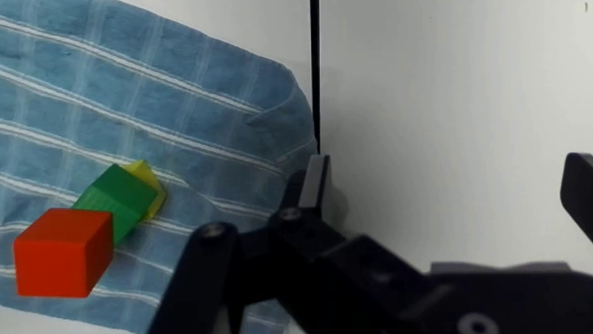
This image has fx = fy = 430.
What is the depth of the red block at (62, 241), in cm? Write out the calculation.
Physical size ≈ 7.0 cm
Endpoints: (61, 297), (64, 209)
Size in the image = √((64 - 61)² + (297 - 209)²) = 88 px
Distance = focal length · physical size / size in the image = 430 · 7.0 / 88 = 34.2 cm
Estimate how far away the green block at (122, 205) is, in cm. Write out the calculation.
Physical size ≈ 5.0 cm
Endpoints: (94, 182), (139, 220)
Size in the image = √((139 - 94)² + (220 - 182)²) = 59 px
Distance = focal length · physical size / size in the image = 430 · 5.0 / 59 = 36.4 cm
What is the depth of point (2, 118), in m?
0.424
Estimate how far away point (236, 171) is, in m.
0.470
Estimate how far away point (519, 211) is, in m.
0.540
